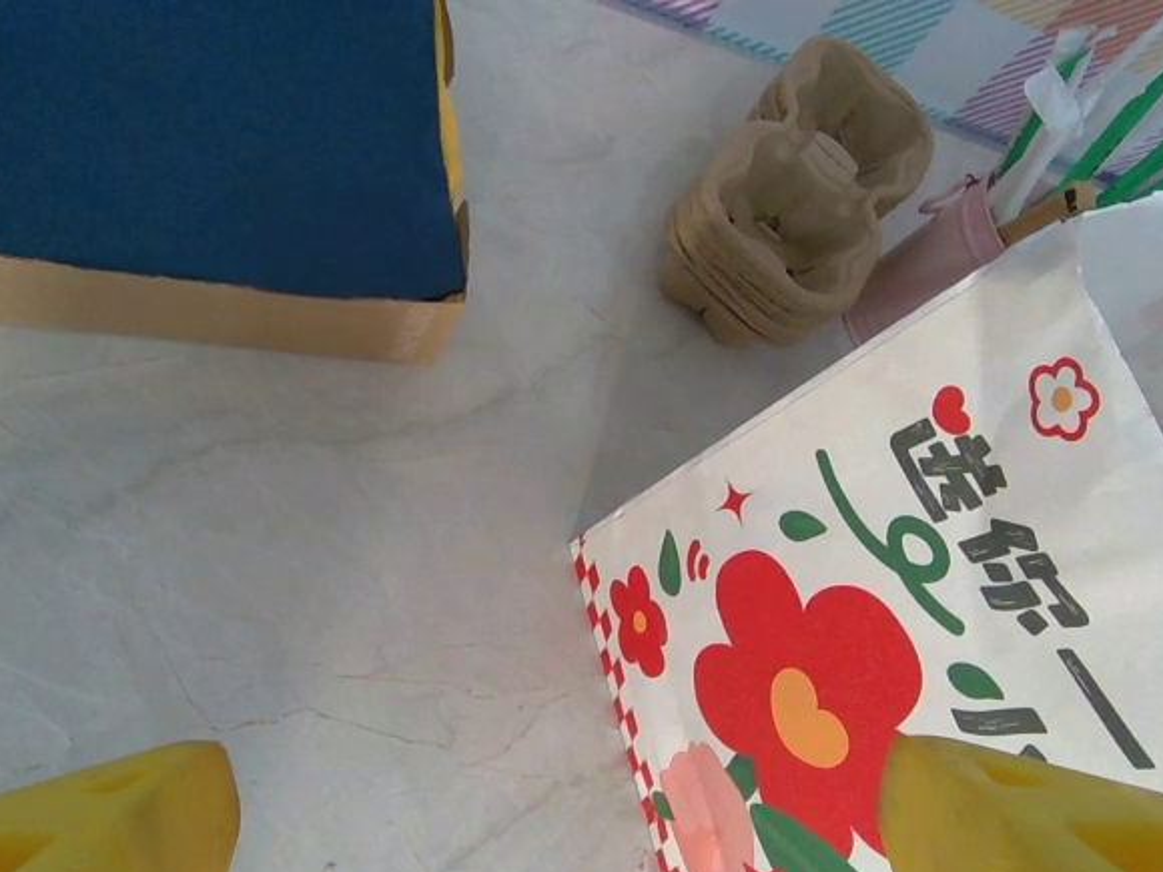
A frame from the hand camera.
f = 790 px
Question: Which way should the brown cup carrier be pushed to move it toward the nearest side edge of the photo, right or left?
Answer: right

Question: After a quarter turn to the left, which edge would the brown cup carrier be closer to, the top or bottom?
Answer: top

